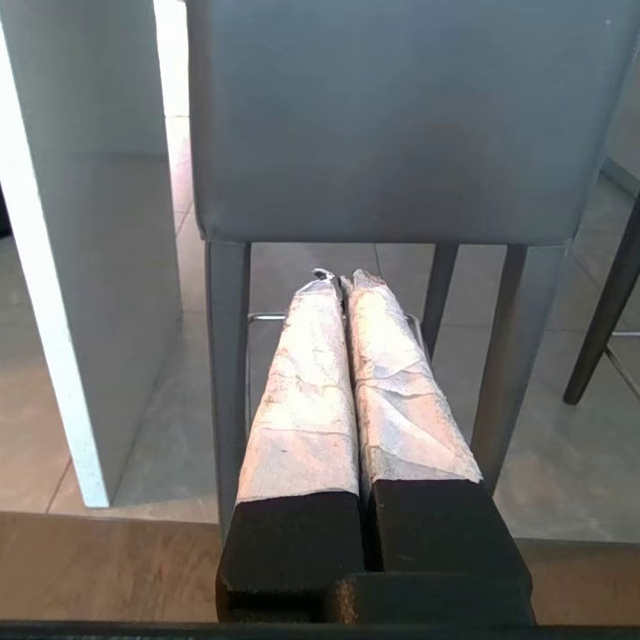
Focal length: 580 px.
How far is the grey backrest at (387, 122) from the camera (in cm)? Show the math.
True span ~ 36.9 cm
Edges: (191, 122), (610, 122)
Apparent span = 610 - 191 = 419 px
Distance from the camera = focal length * true span / apparent span = 580 * 36.9 / 419 = 51.1 cm
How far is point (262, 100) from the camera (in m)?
0.49
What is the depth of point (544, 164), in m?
0.53
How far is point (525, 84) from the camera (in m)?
0.49
